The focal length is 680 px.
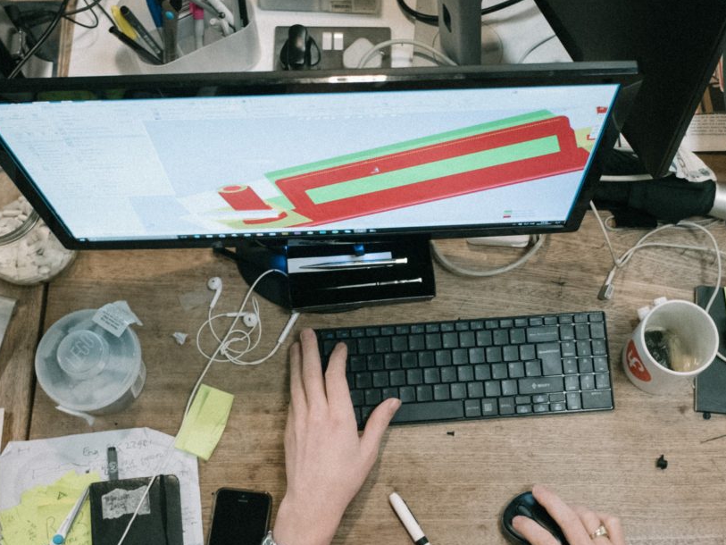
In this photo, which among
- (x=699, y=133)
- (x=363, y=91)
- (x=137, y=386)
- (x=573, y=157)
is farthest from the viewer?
(x=699, y=133)

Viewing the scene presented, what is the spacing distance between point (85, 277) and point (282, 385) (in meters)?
0.32

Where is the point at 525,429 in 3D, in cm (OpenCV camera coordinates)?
(21, 20, 87)

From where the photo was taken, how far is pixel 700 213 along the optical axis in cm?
97

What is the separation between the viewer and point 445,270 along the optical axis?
96 centimetres

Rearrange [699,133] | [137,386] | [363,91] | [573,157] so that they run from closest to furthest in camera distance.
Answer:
[363,91] < [573,157] < [137,386] < [699,133]

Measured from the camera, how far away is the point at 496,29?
1081 mm

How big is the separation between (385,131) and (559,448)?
468 millimetres

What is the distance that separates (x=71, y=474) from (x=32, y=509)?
0.06 metres

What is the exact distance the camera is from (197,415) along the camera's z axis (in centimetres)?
86

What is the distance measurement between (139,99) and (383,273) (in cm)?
42

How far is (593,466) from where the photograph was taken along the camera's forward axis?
2.81 feet

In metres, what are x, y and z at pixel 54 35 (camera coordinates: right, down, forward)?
(-0.48, -0.37, 1.06)

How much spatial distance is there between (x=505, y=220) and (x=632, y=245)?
248mm

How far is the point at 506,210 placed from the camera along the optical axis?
821 millimetres

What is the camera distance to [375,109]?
64cm

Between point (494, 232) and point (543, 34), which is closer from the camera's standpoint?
point (494, 232)

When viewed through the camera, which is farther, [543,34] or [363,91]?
[543,34]

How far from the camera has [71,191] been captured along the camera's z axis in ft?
2.38

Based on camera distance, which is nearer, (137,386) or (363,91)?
(363,91)

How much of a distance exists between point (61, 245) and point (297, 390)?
0.38 m

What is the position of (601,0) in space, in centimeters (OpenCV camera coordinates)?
(28, -32, 82)

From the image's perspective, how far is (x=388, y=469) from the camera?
850 mm
